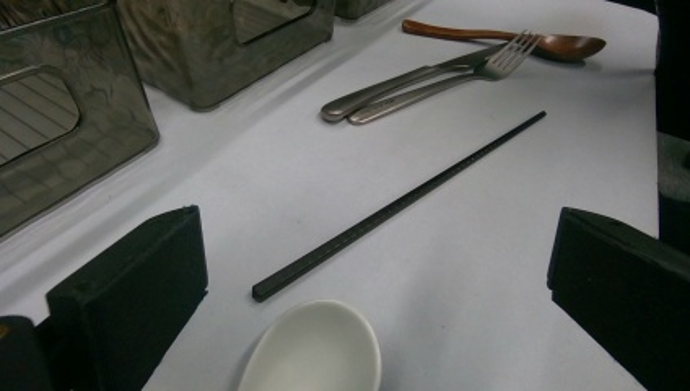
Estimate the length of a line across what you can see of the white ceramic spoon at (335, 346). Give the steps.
True size: about 4.1 cm
Endpoints: (257, 346), (378, 346)
Size in pixels = 378 - 257 = 121 px
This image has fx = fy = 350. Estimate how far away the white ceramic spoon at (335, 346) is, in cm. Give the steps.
Depth = focal length * true size / size in pixels = 350 * 4.1 / 121 = 11.9 cm
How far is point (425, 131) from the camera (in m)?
0.232
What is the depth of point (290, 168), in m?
0.196
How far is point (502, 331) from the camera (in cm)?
14.6
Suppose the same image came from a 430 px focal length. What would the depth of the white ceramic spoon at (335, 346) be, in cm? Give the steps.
Depth = focal length * true size / size in pixels = 430 * 4.1 / 121 = 14.6 cm
